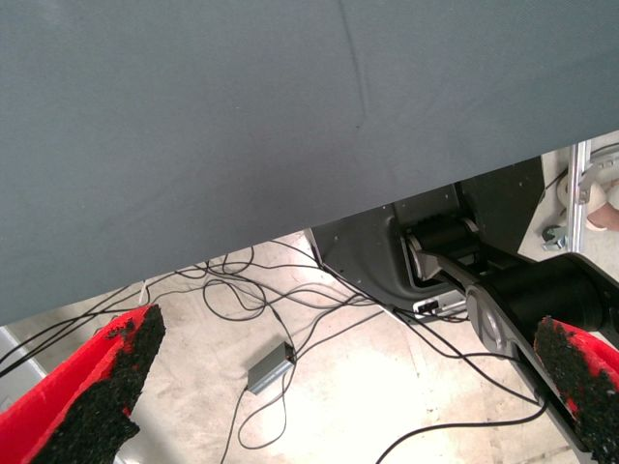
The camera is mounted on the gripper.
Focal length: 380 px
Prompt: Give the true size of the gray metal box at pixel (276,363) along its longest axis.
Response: End to end, the gray metal box at pixel (276,363) spans about 23.3 cm.

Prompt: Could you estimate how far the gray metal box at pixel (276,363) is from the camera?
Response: Looking through the camera, the gray metal box at pixel (276,363) is about 149.4 cm away.

